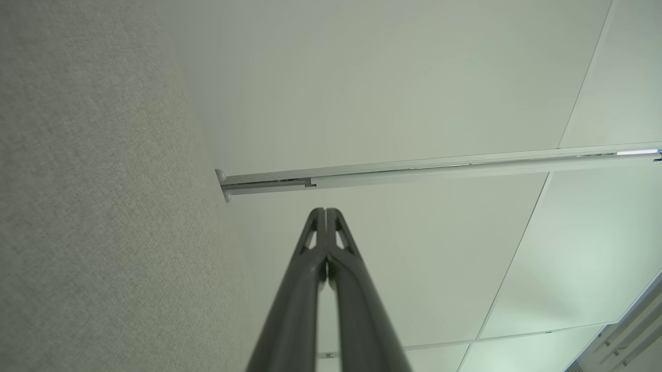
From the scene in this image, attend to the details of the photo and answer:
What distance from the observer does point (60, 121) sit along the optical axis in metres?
0.146

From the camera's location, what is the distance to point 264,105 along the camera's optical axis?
0.651 meters

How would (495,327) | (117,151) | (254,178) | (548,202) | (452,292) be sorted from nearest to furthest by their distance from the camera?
(117,151), (254,178), (548,202), (452,292), (495,327)

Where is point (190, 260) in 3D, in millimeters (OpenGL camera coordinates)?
(-154, -68, -272)

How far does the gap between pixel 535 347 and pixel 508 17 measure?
63.24 inches

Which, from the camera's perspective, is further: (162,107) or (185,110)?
(185,110)

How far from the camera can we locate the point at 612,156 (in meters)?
0.756

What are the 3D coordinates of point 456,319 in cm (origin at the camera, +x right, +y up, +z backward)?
(57.3, -56.4, -115.8)

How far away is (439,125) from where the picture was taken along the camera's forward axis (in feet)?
2.307

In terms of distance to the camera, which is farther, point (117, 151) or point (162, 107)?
point (162, 107)

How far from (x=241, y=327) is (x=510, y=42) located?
0.854 metres

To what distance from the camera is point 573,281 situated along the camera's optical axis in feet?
3.480

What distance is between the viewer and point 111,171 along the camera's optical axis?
18.2cm

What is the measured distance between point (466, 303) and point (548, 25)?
40.72 inches

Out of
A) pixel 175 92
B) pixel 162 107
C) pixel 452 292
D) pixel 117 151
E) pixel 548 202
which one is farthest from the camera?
pixel 452 292

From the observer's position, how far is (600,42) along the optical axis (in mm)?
573

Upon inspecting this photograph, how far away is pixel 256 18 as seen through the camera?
0.556 metres

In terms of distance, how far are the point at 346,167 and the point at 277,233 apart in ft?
1.067

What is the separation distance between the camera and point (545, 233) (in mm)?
920

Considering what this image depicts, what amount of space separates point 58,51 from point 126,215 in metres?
0.115

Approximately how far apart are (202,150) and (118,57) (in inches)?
6.23

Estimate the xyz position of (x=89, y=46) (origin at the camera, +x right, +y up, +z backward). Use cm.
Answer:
(-17.6, 10.9, -17.3)
